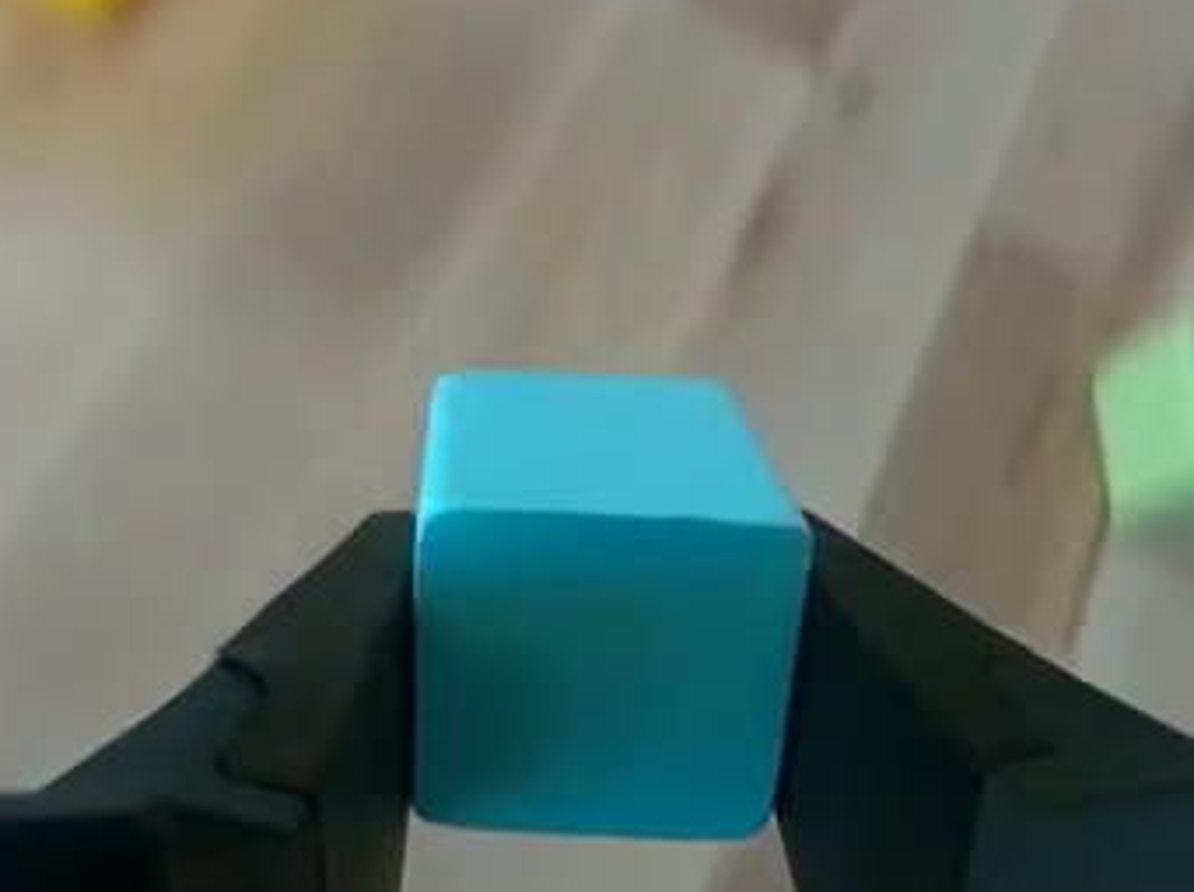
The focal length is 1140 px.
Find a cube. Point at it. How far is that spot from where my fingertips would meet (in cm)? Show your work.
Where the fingertips would meet: pixel (578, 568), depth ≈ 11.0 cm
Cube: pixel (607, 599), depth ≈ 8.5 cm
Ahead = object depth - fingertip depth = 8.5 - 11.0 = -2.5 cm
Right of the fingertips ≈ 0.0 cm
Down from the fingertips ≈ -0.2 cm
Straight-line distance = √(ahead² + right² + down²) = √((-2.5)² + 0.0² + (-0.2)²) = 2.5 cm
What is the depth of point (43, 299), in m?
0.217
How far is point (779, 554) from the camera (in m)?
0.085
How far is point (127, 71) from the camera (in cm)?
23.8
